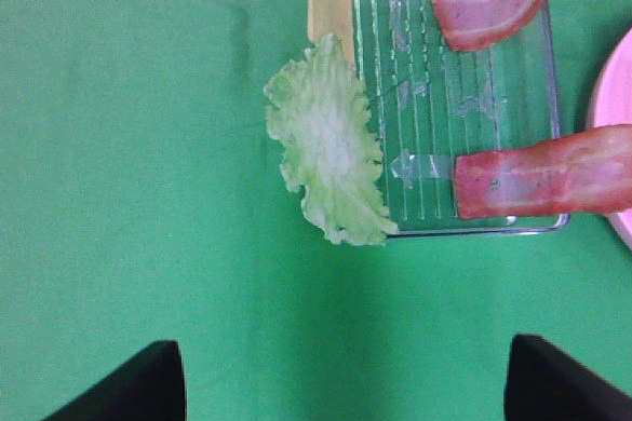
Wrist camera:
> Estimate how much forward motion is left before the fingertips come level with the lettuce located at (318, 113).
about 172 mm
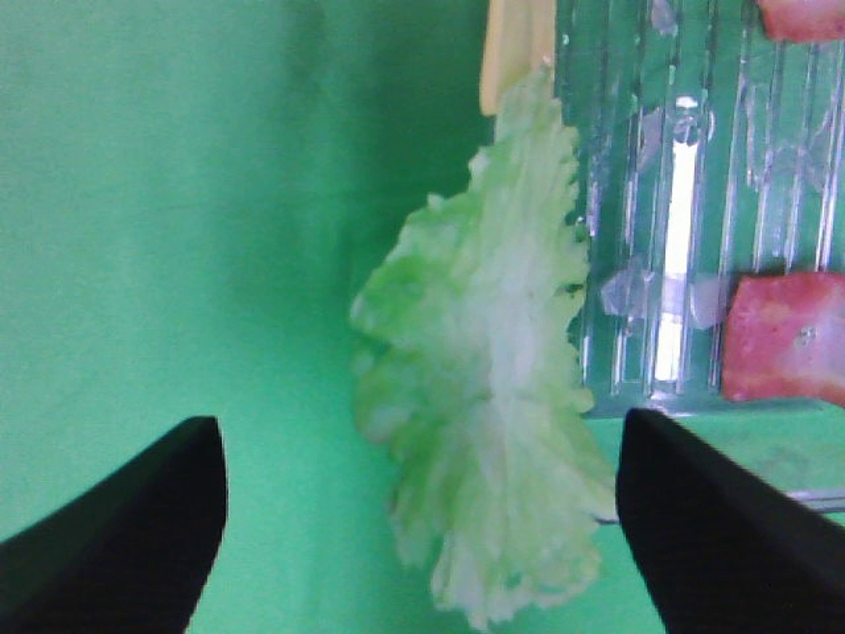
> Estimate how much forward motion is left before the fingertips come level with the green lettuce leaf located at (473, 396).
about 13 mm
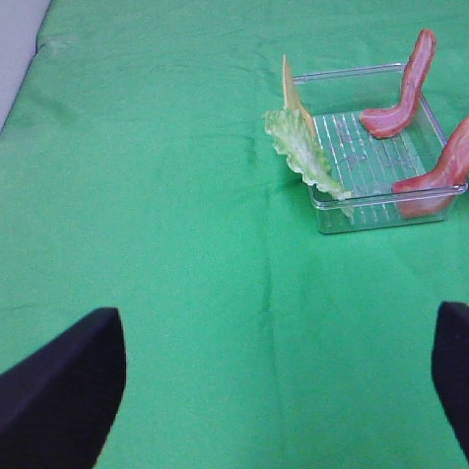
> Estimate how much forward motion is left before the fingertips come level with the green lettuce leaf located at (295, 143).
about 318 mm
